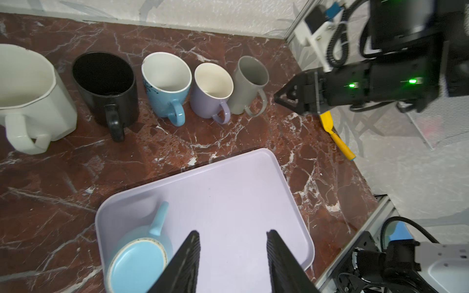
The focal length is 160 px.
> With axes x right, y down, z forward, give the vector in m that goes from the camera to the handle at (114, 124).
(-0.179, -0.030, 0.248)
